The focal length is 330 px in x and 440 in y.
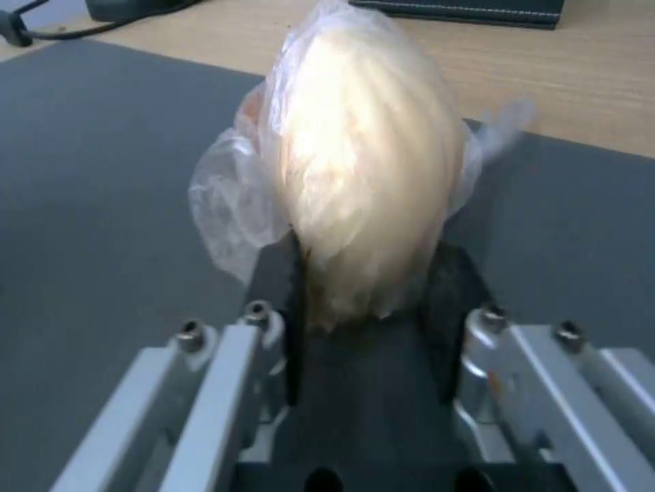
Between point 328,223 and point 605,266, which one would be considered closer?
point 328,223

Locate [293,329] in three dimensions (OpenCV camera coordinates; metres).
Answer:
(-0.010, 0.016, 0.086)

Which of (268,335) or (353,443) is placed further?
(353,443)

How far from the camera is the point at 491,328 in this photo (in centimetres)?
8.0

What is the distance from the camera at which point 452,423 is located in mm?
95

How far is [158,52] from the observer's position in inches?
13.12

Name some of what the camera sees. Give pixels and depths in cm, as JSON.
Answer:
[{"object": "knotted bag", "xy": [355, 185], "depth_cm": 9.6}]

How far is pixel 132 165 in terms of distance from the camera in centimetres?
21.0

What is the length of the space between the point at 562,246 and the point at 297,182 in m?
0.116

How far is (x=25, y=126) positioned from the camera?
0.849 feet

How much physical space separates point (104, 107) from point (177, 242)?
172 mm

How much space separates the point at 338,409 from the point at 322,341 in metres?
0.018

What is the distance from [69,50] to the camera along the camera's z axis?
37.1cm

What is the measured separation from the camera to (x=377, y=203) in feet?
0.317

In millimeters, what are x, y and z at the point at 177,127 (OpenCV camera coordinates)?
(-107, -63, 233)

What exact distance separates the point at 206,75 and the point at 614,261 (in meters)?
0.288

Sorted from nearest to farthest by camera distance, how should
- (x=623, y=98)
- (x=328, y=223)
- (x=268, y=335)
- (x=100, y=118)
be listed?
(x=268, y=335), (x=328, y=223), (x=623, y=98), (x=100, y=118)

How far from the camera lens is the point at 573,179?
16.7 centimetres
